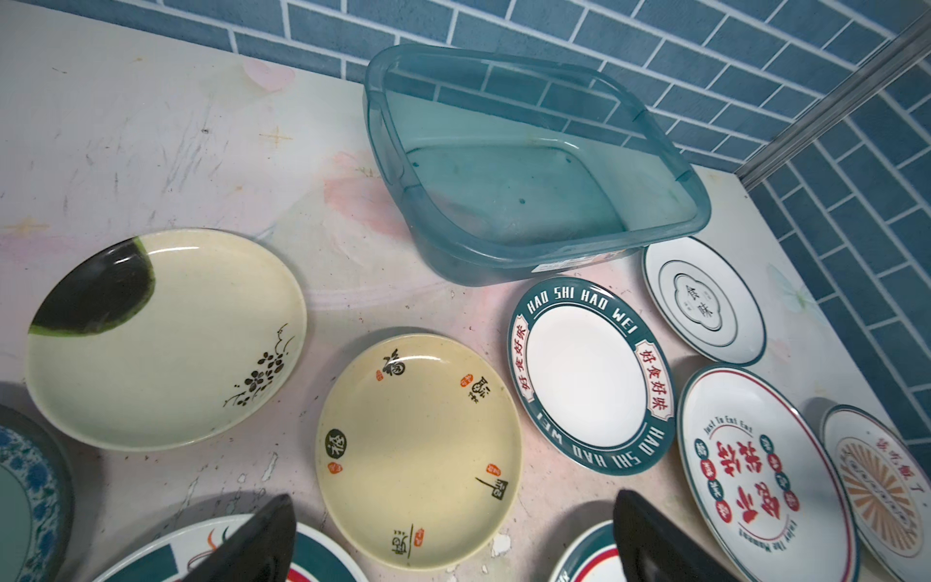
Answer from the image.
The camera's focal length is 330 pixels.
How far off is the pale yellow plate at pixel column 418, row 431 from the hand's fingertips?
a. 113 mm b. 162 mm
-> b.
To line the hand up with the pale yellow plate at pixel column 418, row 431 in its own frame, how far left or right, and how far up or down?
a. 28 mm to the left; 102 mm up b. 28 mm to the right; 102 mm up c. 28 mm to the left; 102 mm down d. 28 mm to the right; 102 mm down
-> c.
